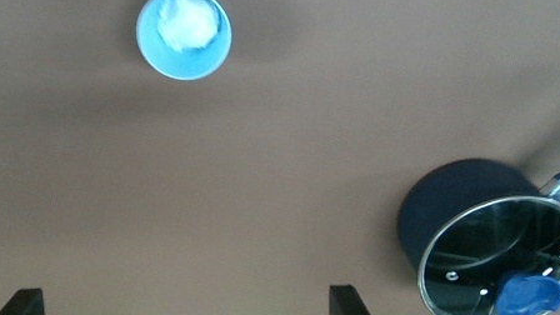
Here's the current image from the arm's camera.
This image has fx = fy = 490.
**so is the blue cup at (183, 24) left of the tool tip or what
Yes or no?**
yes

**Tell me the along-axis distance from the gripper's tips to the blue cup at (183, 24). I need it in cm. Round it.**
32 centimeters.

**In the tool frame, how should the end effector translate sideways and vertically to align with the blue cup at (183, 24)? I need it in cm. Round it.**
2 centimeters left, then 11 centimeters up.

